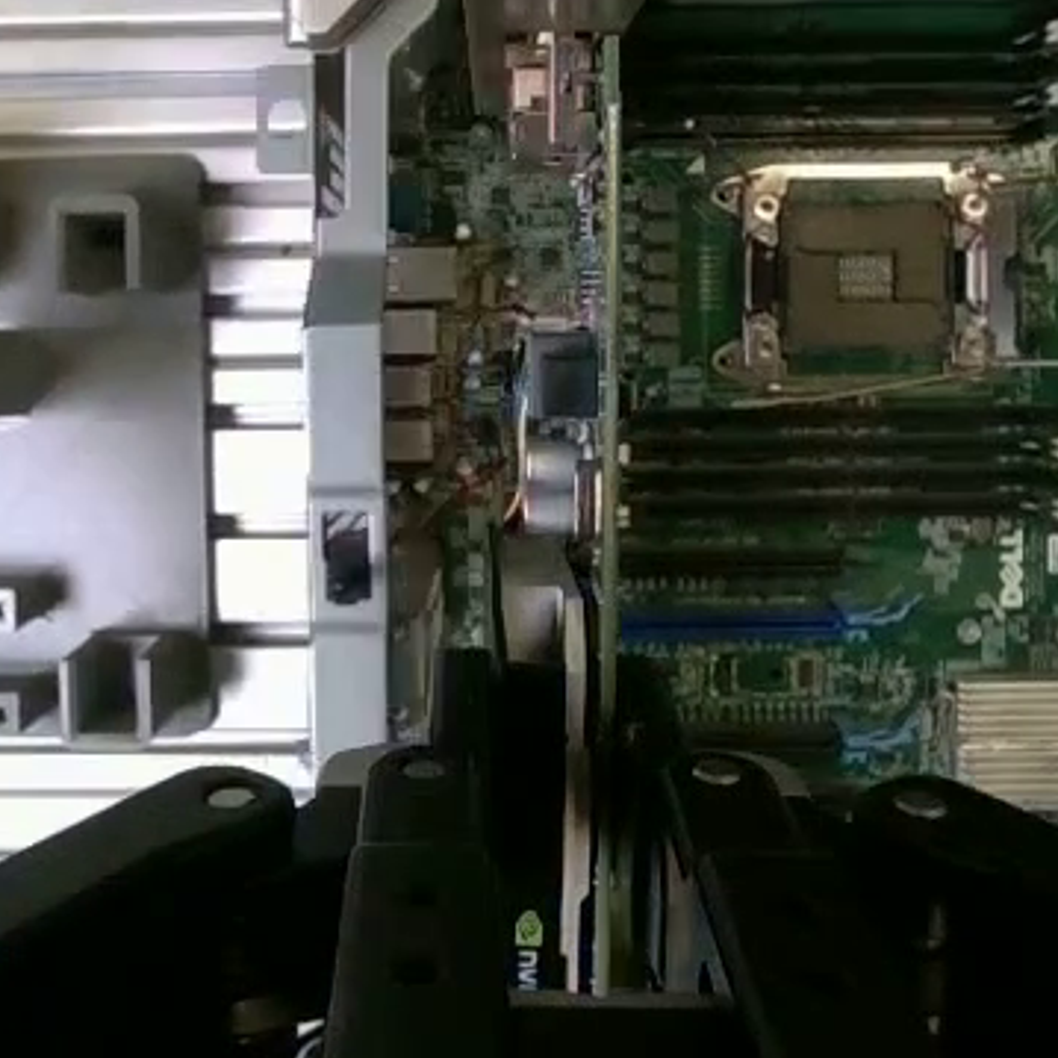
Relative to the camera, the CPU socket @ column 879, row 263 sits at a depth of 38.7 cm.
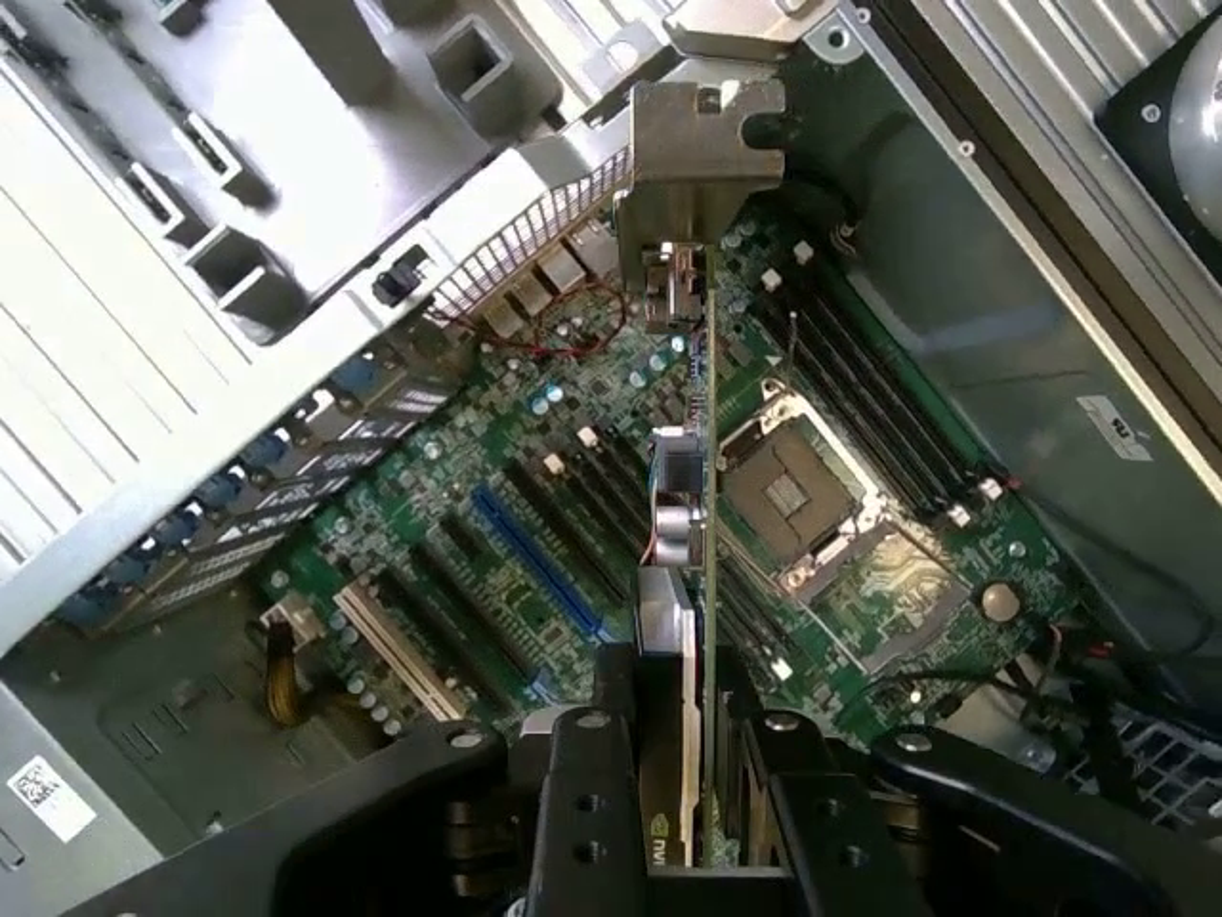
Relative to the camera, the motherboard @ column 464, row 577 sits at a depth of 37.6 cm.
